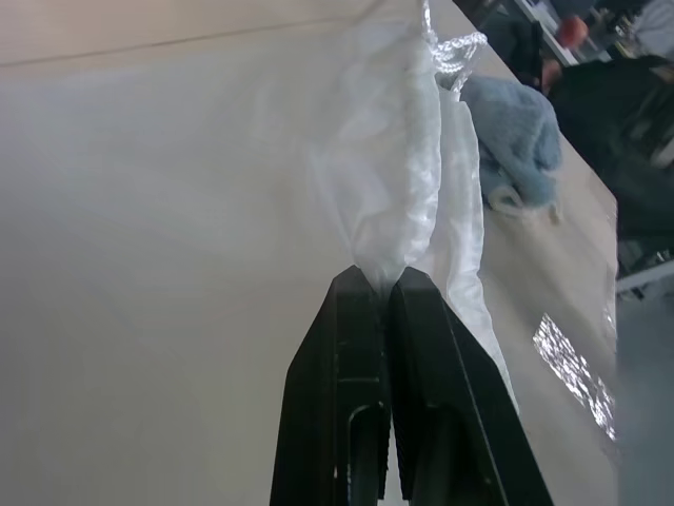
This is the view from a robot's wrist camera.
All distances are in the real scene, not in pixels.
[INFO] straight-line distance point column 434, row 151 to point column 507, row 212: 29.5 centimeters
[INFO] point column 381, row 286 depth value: 8.2 centimeters
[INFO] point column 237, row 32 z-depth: 26.9 centimeters
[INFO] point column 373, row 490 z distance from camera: 6.2 centimeters
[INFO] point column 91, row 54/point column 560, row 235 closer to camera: point column 91, row 54
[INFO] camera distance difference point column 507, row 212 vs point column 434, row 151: 26.6 centimeters
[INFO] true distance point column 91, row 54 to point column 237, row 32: 10.3 centimeters
